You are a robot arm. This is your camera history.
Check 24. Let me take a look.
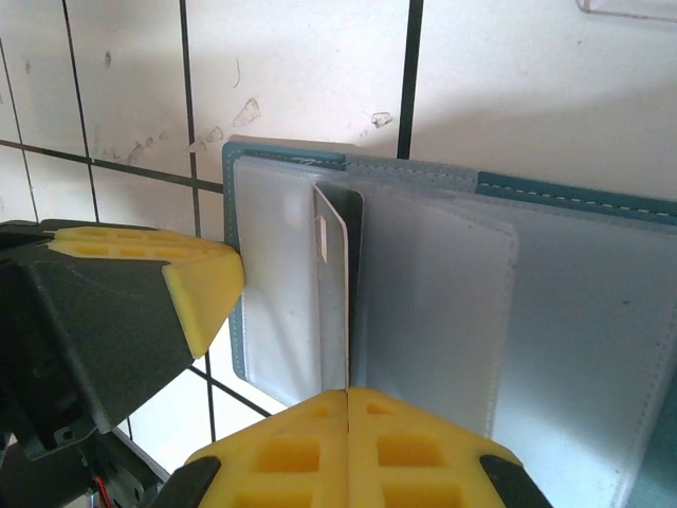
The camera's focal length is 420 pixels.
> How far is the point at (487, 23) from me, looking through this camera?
Roughly 9.7cm.
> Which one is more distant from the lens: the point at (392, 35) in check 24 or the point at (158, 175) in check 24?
I think the point at (158, 175) in check 24.
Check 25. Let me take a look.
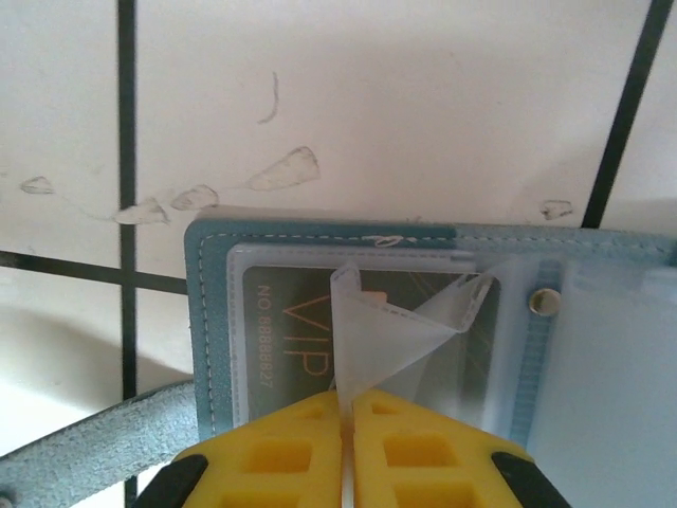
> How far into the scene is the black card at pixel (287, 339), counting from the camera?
It's about 9.4cm away.
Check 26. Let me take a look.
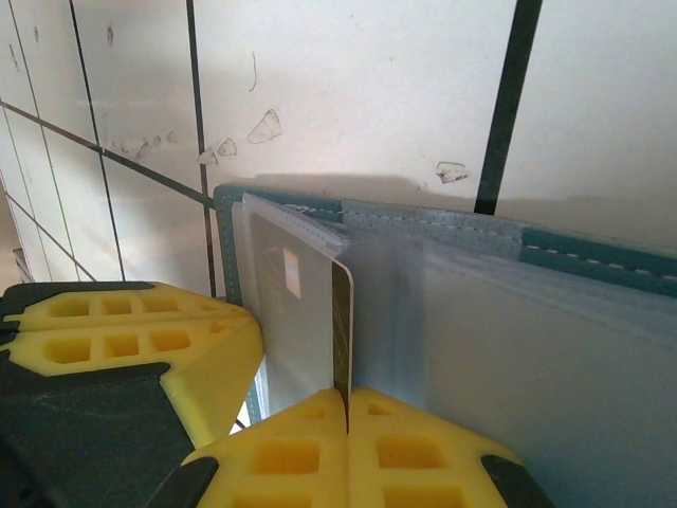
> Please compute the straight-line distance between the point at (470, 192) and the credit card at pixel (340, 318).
Estimated: 3.5cm.
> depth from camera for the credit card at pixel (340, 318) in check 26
It's roughly 8.6cm from the lens.
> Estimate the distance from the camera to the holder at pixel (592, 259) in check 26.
It's about 6.2cm away.
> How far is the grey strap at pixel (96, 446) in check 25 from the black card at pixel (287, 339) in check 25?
Roughly 4.9cm in a straight line.
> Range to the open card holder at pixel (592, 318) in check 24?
9.4cm, roughly.
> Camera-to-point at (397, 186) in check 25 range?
I'd estimate 8.8cm.
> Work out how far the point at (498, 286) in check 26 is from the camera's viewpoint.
It's roughly 7.0cm from the lens.
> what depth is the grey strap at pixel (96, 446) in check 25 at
9.3cm.
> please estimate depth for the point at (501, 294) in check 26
Its depth is about 6.9cm.
